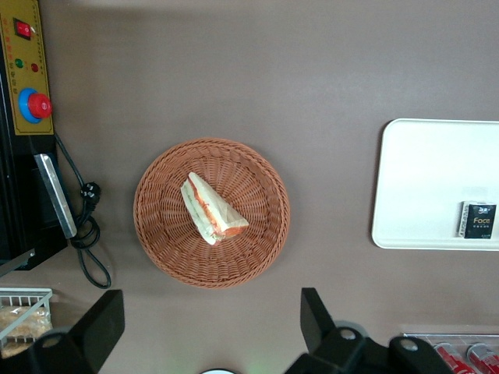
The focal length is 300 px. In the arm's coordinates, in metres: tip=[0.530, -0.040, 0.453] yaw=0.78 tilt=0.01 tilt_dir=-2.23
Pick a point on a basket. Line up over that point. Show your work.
Basket: at (239, 174)
Where the gripper would land: (246, 180)
Gap right in the image ≈ -0.013 m
Gap up in the image ≈ 0.012 m
Image right, in the arm's axes = (cos(yaw), sin(yaw)) = (cos(0.78), sin(0.78)) = (0.711, 0.703)
Image up, in the arm's axes = (-sin(yaw), cos(yaw)) = (-0.703, 0.711)
Move = gap right · image right + gap up · image up = -0.013 · (0.711, 0.703) + 0.012 · (-0.703, 0.711) = (-0.018, -0.001) m
Target = tip + move = (0.530, -0.040) + (-0.018, -0.001) = (0.512, -0.041) m
Distance to move = √((-0.018)² + (-0.001)²) = 0.018 m
Lined up before the move (within 0.02 m)? 0.018 < 0.02, so yes
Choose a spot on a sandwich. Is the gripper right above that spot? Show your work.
Sandwich: at (217, 220)
Where the gripper would land: (246, 180)
Gap right in the image ≈ -0.048 m
Gap up in the image ≈ -0.053 m
Image right, in the arm's axes = (cos(yaw), sin(yaw)) = (cos(0.78), sin(0.78)) = (0.711, 0.703)
Image up, in the arm's axes = (-sin(yaw), cos(yaw)) = (-0.703, 0.711)
Move = gap right · image right + gap up · image up = -0.048 · (0.711, 0.703) + (-0.053) · (-0.703, 0.711) = (0.003, -0.071) m
Target = tip + move = (0.530, -0.040) + (0.003, -0.071) = (0.533, -0.111) m
Distance to move = √(0.003² + (-0.071)²) = 0.071 m
Lined up (within 0.02 m)? 0.071 ≥ 0.02, so no
